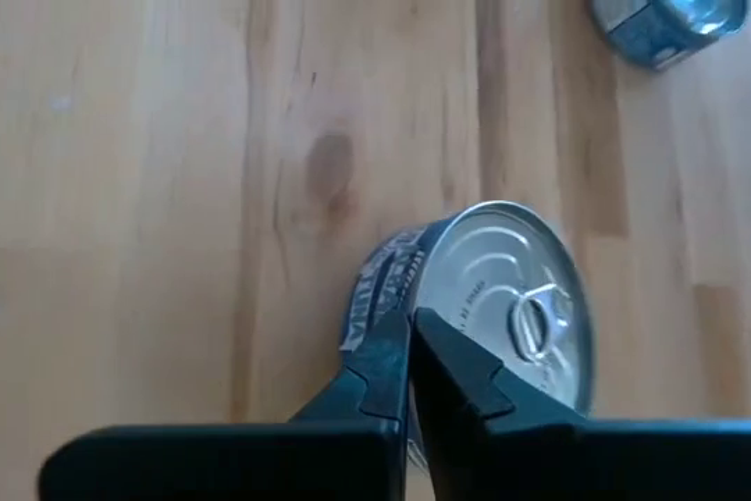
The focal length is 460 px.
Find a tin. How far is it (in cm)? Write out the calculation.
Pixel: (658, 29)
Endpoints: (605, 34), (730, 34)
Size in pixels = 730 - 605 = 125 px
Physical size ≈ 6.0 cm
Depth = focal length × physical size / size in pixels = 460 × 6.0 / 125 = 22.1 cm
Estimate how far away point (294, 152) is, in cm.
15.9
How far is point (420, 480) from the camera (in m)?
0.157
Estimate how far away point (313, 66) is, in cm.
16.7
